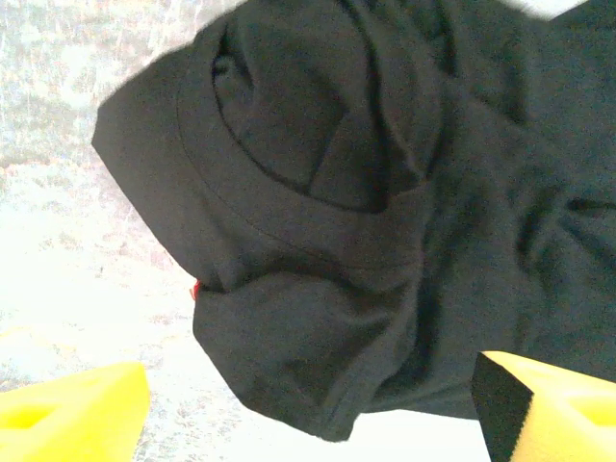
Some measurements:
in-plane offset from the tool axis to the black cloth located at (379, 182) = 31mm to the right, 19mm up
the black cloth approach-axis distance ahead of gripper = 92mm
